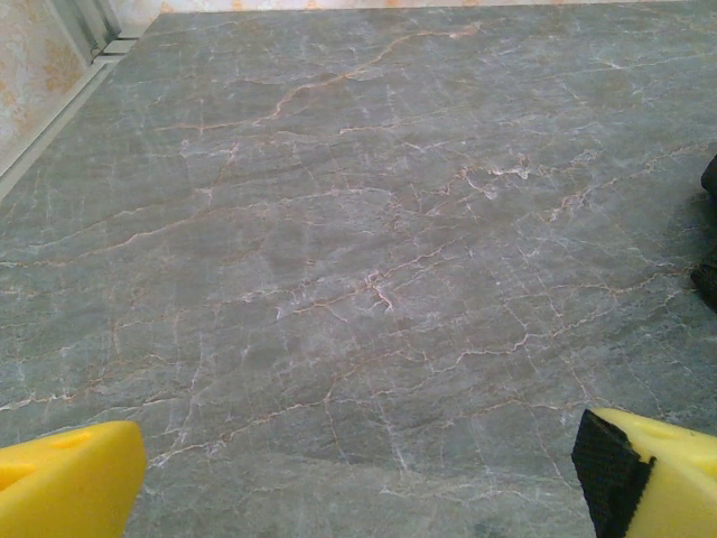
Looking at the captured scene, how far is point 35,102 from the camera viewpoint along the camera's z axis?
1.247 ft

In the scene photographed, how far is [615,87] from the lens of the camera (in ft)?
0.93

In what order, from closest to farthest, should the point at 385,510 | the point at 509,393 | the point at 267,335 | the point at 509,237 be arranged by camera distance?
1. the point at 385,510
2. the point at 509,393
3. the point at 267,335
4. the point at 509,237

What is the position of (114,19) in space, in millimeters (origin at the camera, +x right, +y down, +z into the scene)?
(-232, -244, 425)

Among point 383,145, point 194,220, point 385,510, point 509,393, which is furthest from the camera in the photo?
point 383,145

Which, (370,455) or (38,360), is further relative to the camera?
(38,360)

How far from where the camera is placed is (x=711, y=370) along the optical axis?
0.542 ft

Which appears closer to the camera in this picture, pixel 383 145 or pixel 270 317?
pixel 270 317

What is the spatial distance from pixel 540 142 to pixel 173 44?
0.30 m

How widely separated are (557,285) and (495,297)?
29 mm

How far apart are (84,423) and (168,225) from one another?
104 millimetres

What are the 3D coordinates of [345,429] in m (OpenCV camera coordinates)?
(-0.003, 0.059, 0.161)

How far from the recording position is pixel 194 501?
150mm

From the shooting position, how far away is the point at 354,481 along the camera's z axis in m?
0.15

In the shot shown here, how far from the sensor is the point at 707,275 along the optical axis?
7.22 inches

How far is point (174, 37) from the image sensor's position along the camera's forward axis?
373 millimetres

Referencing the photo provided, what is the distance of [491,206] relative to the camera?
0.23m

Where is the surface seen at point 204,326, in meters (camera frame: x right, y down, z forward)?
(-0.065, 0.025, 0.193)

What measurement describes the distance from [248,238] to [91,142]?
14.9 cm

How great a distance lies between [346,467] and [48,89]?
429 millimetres

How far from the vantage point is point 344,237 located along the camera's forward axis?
0.22 meters

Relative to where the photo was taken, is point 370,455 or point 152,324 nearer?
point 370,455

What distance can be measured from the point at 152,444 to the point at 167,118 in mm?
221
